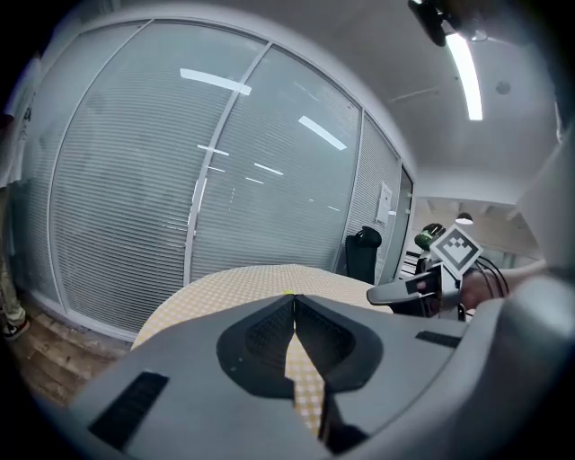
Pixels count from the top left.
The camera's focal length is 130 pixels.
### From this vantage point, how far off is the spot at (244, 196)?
Roughly 0.694 m from the viewpoint.

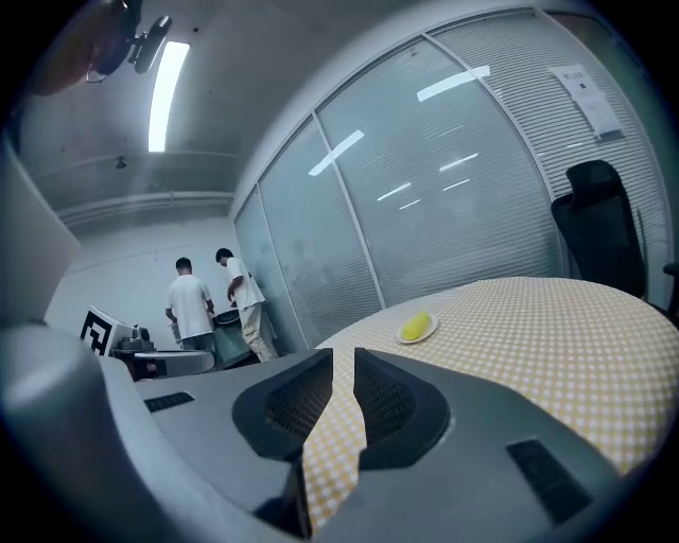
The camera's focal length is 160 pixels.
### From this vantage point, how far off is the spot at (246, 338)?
Roughly 1.591 m from the viewpoint.

